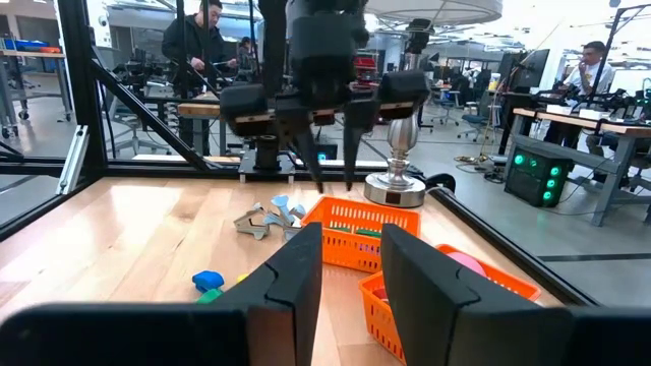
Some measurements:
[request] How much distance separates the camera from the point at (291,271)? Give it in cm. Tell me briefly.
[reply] The camera sees the point at (291,271) at a depth of 7.0 centimetres.
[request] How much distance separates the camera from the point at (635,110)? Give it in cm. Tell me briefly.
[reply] The camera sees the point at (635,110) at a depth of 290.6 centimetres.
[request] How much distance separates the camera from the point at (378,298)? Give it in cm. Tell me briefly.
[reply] The camera sees the point at (378,298) at a depth of 30.2 centimetres.
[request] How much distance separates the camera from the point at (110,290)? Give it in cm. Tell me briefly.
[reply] The camera sees the point at (110,290) at a depth of 36.0 centimetres.
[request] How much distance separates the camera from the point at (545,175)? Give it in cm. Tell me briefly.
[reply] The camera sees the point at (545,175) at a depth of 295.9 centimetres.
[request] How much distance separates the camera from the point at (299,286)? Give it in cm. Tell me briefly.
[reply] The camera sees the point at (299,286) at a depth of 6.4 centimetres.
